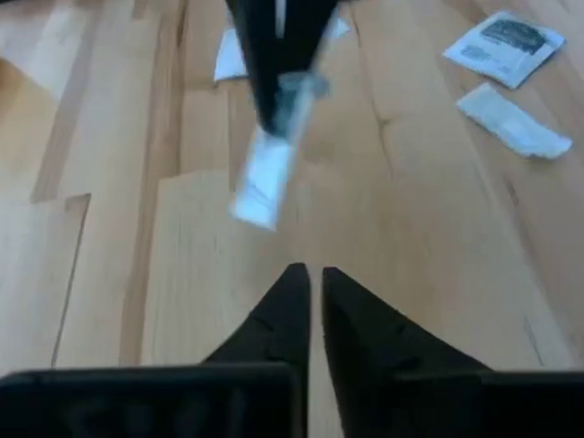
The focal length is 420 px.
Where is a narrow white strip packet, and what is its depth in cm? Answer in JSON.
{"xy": [491, 110], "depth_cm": 22.6}
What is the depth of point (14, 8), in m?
0.412
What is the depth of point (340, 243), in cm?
20.1
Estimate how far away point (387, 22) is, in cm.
28.6
